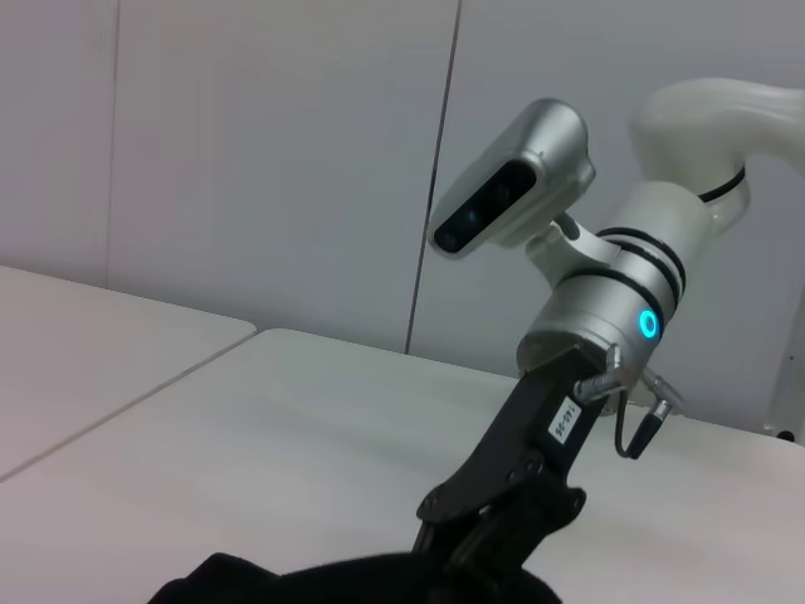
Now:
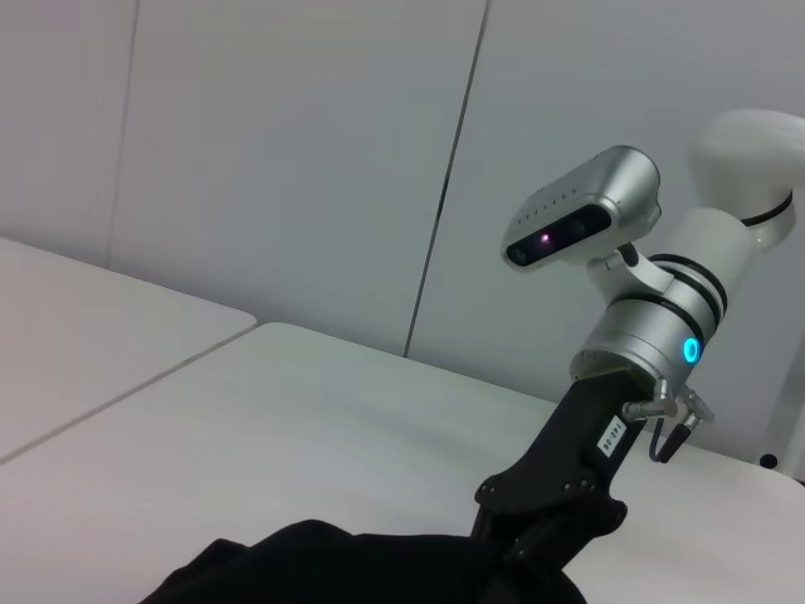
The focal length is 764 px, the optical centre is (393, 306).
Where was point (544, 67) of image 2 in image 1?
[520, 57]
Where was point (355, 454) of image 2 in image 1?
[356, 449]
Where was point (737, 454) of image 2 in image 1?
[742, 429]
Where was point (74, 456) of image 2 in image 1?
[77, 466]
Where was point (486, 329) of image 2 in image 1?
[483, 321]
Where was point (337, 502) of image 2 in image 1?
[339, 495]
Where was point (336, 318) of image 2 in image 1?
[334, 321]
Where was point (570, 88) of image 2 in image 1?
[548, 76]
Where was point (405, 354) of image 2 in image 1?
[406, 350]
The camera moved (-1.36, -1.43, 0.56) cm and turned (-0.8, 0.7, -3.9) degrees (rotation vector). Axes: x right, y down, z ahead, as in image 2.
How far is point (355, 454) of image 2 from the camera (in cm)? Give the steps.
Match in image 1: (356, 449)
Lens distortion: small
With the camera's turn undone = (356, 449) rotated by (0.8, -0.7, 3.9) degrees = (337, 435)
Disparity in y = 435 - 454 = -19 px
Pixels from centre = 435 - 306 = 129 px
Depth = (focal length * move down - pixels from centre * move ahead) / disparity = (764 * (-1.43) - 129 * 0.56) / (-19) = (-1092.52 - 72.24) / (-19) = -1164.76 / (-19) = 61.3 cm
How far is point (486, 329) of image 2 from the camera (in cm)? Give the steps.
Match in image 1: (483, 321)
Lens distortion: small
With the camera's turn undone = (483, 321) rotated by (0.8, -0.7, 3.9) degrees = (473, 316)
Disparity in x = 473 - 486 = -13 px
Pixels from centre = 473 - 393 = 80 px
Depth = (focal length * move right - pixels from centre * move ahead) / disparity = (764 * (-1.36) - 80 * 0.56) / (-13) = (-1039.04 - 44.8) / (-13) = -1083.84 / (-13) = 83.4 cm
